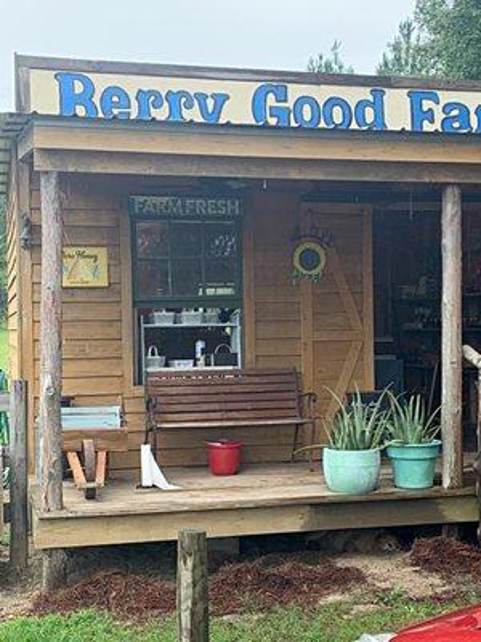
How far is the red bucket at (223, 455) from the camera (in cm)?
657.4
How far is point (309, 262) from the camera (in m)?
7.30
